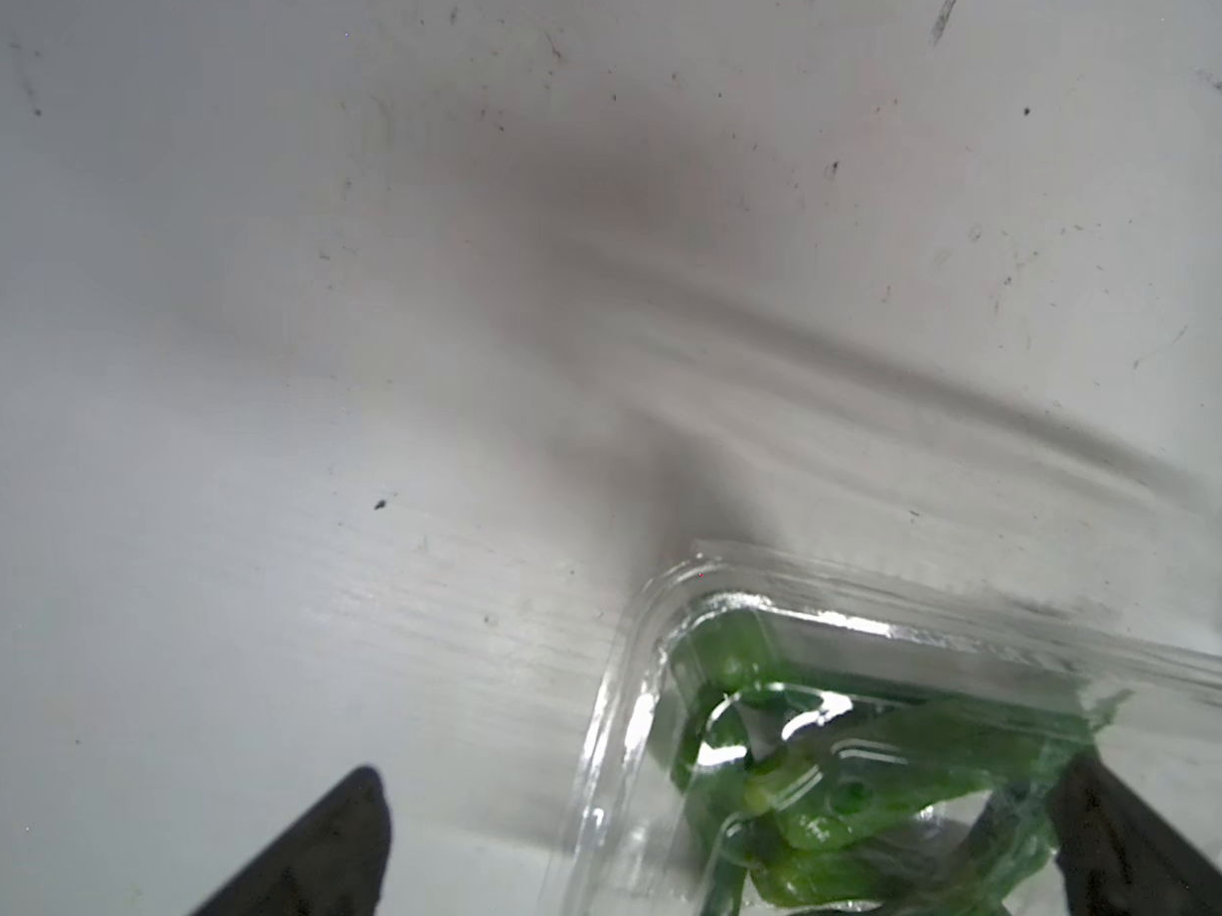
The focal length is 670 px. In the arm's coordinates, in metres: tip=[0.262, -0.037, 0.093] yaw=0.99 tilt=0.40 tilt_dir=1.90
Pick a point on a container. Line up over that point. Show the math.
Container: at (1204, 714)
Spot straight below the gripper: (630, 578)
Offset right in the image ≈ 0.191 m
Offset up in the image ≈ -0.063 m
Image right, in the arm's axes = (cos(yaw), sin(yaw)) = (cos(0.99), sin(0.99)) = (0.549, 0.836)
Image up, in the arm's axes = (-sin(yaw), cos(yaw)) = (-0.836, 0.549)
Move = offset right · image right + offset up · image up = 0.191 · (0.549, 0.836) + (-0.063) · (-0.836, 0.549) = (0.158, 0.125) m
Target = tip + move = (0.262, -0.037) + (0.158, 0.125) = (0.420, 0.088) m
Distance to move = √(0.158² + 0.125²) = 0.201 m
Lined up before the move (within 0.02 m)? 0.201 ≥ 0.02, so no
